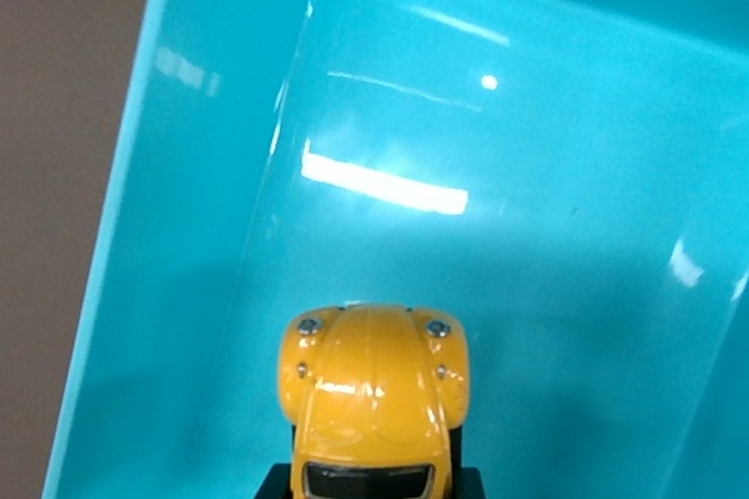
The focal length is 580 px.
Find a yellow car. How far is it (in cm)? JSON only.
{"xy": [373, 376], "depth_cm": 13.6}
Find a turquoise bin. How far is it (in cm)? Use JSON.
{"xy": [601, 151], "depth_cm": 25.2}
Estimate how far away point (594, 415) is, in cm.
26.5
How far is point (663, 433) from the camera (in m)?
0.263
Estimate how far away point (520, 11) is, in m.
0.246
